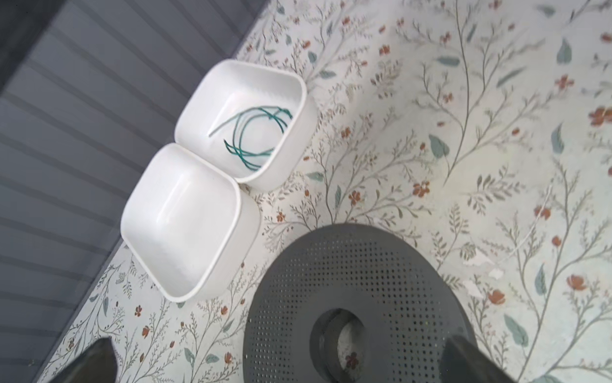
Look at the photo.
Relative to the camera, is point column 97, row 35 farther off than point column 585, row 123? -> Yes
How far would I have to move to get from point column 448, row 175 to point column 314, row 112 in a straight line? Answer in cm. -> About 18.8 cm
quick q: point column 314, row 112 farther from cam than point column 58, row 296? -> No
